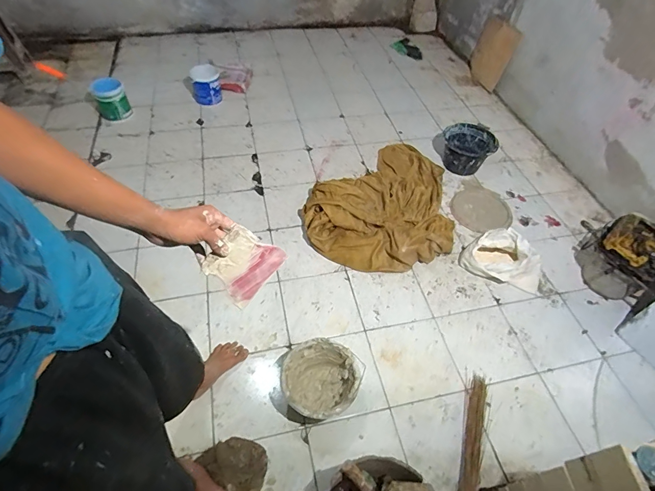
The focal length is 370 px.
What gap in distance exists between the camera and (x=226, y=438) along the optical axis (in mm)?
1221

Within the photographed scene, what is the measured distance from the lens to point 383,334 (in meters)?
1.483

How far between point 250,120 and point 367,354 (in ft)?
5.343

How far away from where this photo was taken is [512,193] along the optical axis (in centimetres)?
207.2

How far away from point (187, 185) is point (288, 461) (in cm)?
141.5

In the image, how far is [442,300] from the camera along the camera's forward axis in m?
1.603

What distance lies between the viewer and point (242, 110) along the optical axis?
244.3 cm

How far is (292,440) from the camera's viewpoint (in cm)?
123.6

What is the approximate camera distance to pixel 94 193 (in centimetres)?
50.1

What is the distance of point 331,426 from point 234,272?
86.8 centimetres

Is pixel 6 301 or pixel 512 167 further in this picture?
pixel 512 167

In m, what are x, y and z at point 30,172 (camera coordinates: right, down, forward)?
(-0.363, -0.089, 0.457)

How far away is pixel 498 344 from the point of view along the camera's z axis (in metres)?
1.482

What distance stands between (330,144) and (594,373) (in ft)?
5.587

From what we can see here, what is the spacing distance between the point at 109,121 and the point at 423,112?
6.520 feet

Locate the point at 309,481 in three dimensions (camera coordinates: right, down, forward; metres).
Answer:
(-0.054, 0.728, 1.153)

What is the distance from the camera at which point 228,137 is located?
7.321ft

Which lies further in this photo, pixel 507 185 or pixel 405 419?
pixel 507 185

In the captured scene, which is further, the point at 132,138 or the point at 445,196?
the point at 132,138

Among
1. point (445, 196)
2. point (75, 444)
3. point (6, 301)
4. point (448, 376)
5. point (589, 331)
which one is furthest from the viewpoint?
point (445, 196)

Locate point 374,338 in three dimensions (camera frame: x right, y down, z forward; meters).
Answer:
(0.186, 0.369, 1.475)

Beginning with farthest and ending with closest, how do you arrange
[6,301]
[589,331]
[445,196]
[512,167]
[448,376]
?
[512,167] > [445,196] > [589,331] > [448,376] > [6,301]

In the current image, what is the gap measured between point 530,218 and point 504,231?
0.333 metres
